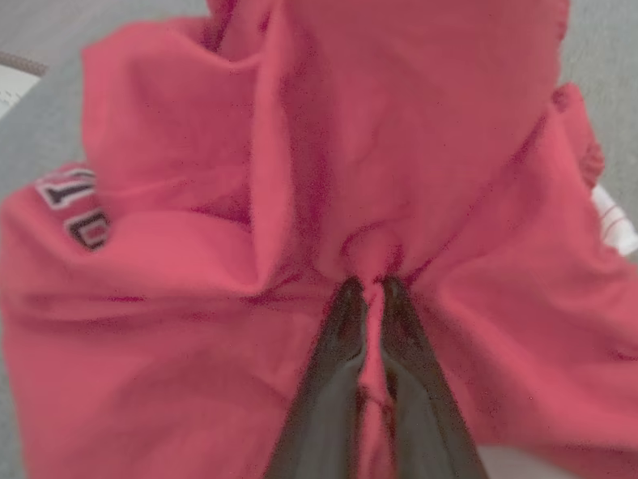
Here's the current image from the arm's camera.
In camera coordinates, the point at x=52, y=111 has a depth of 15.5 cm.
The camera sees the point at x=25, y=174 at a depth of 14.3 cm.
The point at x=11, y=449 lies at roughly 10.5 cm from the camera.
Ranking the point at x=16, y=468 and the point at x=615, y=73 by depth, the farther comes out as the point at x=615, y=73.
